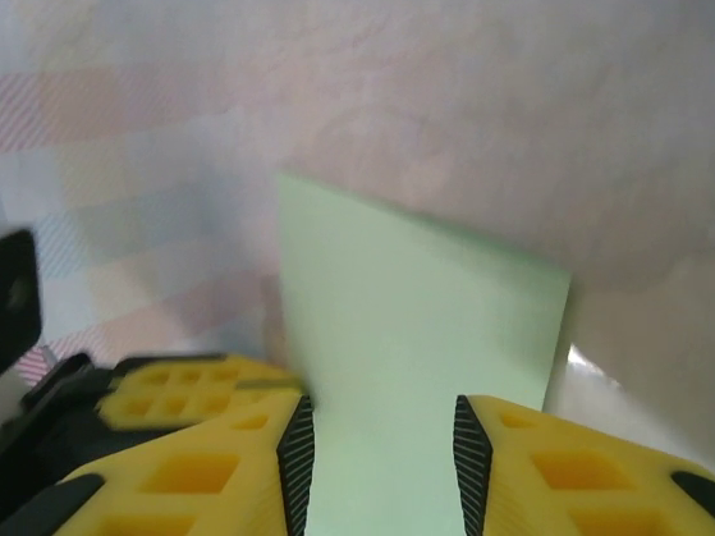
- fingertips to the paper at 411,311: 3.8 cm
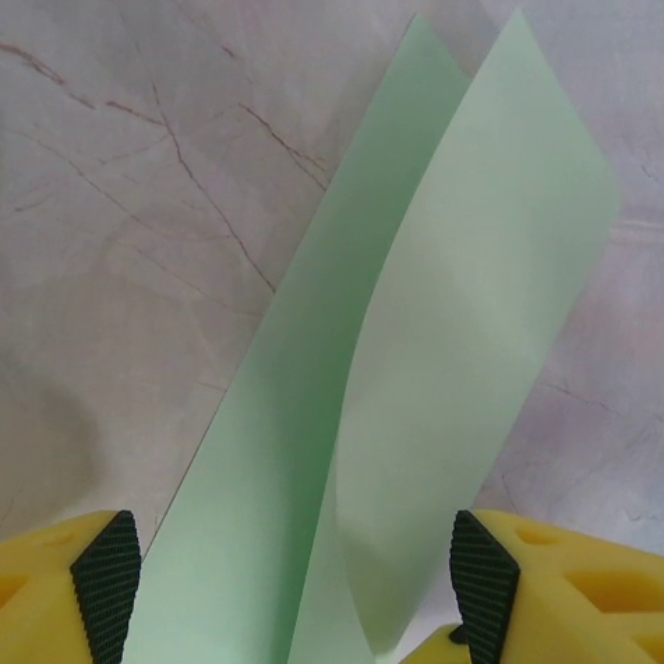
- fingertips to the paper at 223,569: 3.9 cm
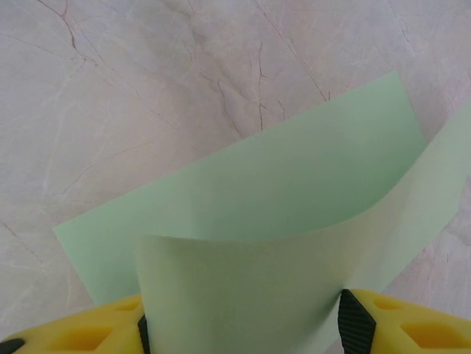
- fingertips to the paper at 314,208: 6.9 cm
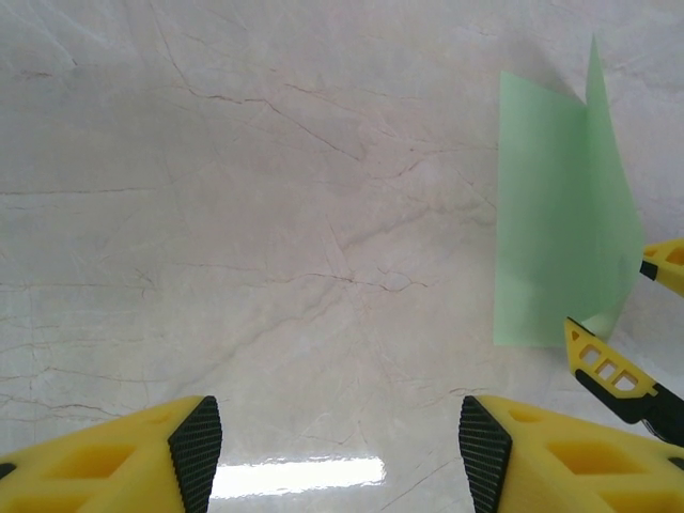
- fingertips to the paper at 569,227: 28.8 cm
